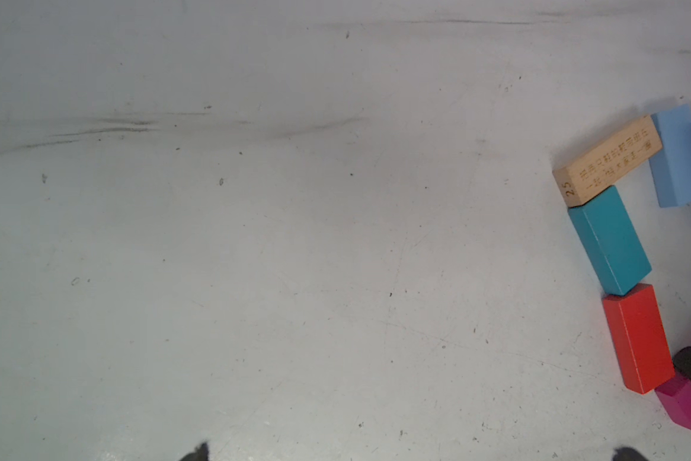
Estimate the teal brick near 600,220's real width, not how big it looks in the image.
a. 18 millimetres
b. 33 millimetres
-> b.
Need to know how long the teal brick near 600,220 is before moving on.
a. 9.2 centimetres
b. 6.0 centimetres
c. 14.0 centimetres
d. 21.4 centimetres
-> b.
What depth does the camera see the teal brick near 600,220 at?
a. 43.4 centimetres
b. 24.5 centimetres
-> b.
